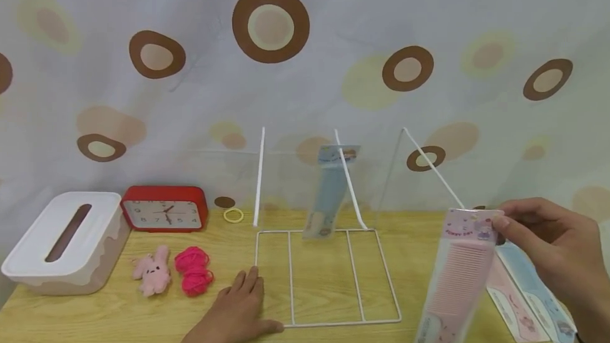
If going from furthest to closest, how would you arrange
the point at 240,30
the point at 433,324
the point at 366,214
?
1. the point at 366,214
2. the point at 240,30
3. the point at 433,324

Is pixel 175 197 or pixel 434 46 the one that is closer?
pixel 434 46

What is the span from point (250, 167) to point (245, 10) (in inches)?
11.96

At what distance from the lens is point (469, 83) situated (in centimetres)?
48.5

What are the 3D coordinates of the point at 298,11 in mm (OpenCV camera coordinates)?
(-8, -223, 395)

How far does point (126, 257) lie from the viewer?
1.926ft

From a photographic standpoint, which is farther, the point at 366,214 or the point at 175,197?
the point at 366,214

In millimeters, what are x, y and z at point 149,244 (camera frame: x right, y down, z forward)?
(-307, 161, 615)

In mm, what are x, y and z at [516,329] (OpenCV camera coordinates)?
(359, 297, 511)

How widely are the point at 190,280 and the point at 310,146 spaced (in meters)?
0.33

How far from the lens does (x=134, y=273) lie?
1.813ft

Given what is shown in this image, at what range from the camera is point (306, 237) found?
1.966 ft

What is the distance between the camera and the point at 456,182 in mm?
623

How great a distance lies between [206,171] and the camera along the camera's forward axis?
606 millimetres

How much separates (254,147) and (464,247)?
37.9 centimetres

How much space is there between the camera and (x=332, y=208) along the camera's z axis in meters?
0.54

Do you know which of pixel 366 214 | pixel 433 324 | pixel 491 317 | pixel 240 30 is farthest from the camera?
pixel 366 214

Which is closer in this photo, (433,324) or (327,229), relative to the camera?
(433,324)

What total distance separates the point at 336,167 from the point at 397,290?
0.31 metres

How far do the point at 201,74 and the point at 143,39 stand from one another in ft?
0.27

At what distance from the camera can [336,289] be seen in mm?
561

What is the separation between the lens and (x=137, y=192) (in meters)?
0.60

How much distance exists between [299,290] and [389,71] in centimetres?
43.5
